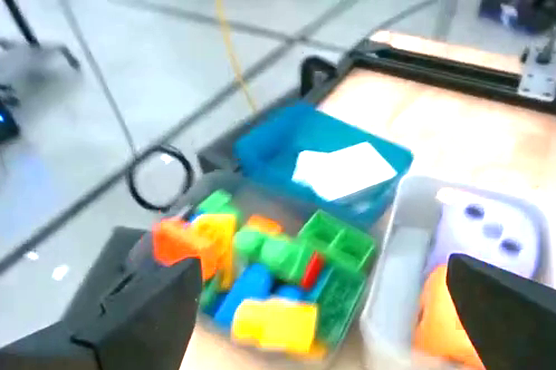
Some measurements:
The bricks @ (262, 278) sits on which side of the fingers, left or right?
left
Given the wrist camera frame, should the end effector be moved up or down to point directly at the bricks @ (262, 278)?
down
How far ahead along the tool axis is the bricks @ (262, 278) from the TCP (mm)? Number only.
164
